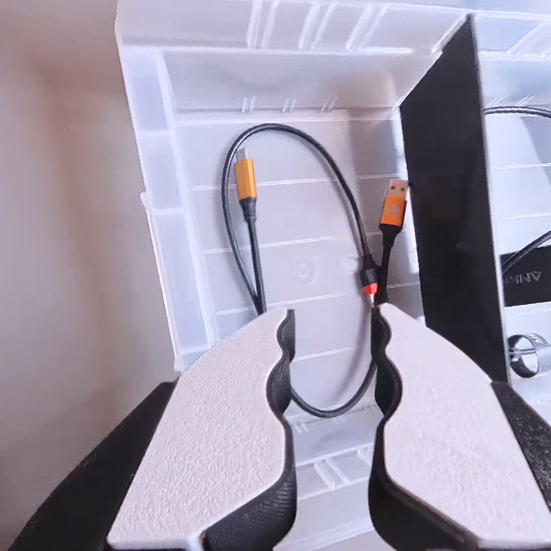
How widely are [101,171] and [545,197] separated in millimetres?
287

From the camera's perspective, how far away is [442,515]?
5.7 cm

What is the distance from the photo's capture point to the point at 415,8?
0.189 m

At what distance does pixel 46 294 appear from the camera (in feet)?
0.753

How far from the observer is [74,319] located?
230mm

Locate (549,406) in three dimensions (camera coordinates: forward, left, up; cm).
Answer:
(20.4, -15.6, -7.4)

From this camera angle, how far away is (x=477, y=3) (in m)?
0.189

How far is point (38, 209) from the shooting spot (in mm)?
232

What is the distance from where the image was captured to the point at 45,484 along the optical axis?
0.722 ft

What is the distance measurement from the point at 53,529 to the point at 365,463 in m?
0.150

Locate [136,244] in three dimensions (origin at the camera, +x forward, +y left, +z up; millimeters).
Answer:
(238, 71, 13)

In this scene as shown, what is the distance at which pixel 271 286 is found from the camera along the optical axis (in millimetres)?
247

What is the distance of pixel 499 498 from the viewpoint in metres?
0.058

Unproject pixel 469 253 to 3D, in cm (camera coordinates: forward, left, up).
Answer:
(20.3, -10.1, 1.1)

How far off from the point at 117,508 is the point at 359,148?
0.788 ft
